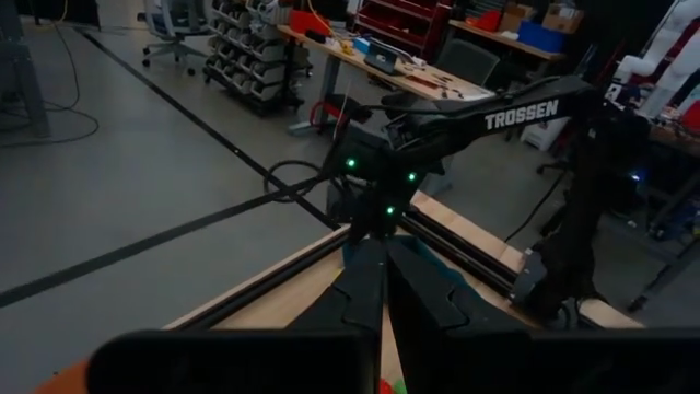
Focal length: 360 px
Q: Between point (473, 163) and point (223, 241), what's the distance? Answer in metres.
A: approximately 2.795m
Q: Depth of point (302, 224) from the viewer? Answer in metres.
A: approximately 2.191m
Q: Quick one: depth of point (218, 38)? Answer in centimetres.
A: approximately 353.9cm
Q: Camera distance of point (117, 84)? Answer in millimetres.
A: approximately 3181mm
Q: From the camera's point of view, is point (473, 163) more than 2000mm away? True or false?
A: true
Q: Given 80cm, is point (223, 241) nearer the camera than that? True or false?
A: false
